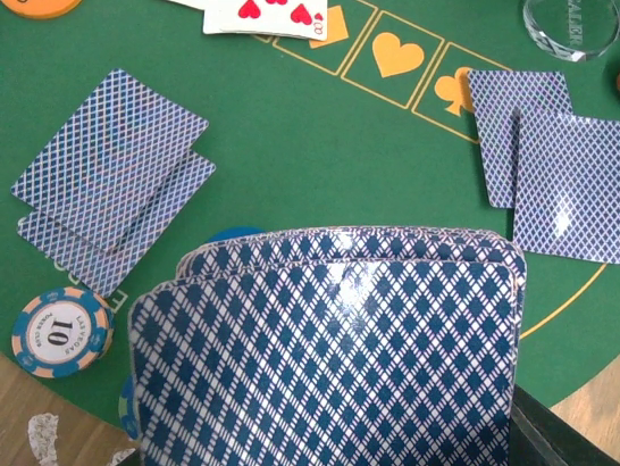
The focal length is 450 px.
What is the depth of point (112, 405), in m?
0.205
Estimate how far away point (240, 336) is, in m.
0.064
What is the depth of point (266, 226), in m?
0.232
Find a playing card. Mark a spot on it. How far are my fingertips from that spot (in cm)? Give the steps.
Where the fingertips would meet: pixel (365, 405), depth ≈ 9.5 cm
Playing card: pixel (264, 1), depth ≈ 25.9 cm
Forward = object depth - fingertip depth = 25.9 - 9.5 = 16.4 cm
Right of the fingertips ≈ -5.8 cm
Down from the fingertips ≈ -17.7 cm
Straight-line distance = sqrt(forward^2 + right^2 + down^2) = sqrt(16.4^2 + (-5.8)^2 + (-17.7)^2) = 24.8 cm
